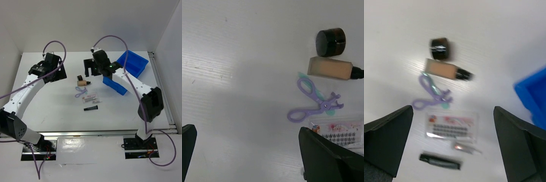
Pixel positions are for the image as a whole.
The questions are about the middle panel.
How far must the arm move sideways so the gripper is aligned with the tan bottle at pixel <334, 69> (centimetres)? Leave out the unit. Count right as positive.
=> 14.2
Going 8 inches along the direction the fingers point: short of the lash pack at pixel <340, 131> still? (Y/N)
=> N.
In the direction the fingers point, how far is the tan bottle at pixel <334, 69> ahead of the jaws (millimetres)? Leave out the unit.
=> 177
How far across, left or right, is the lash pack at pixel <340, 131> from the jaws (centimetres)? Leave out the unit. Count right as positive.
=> 17.6
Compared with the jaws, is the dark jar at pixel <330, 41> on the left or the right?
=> right
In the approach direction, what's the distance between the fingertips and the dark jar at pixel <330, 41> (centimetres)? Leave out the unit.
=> 19.3
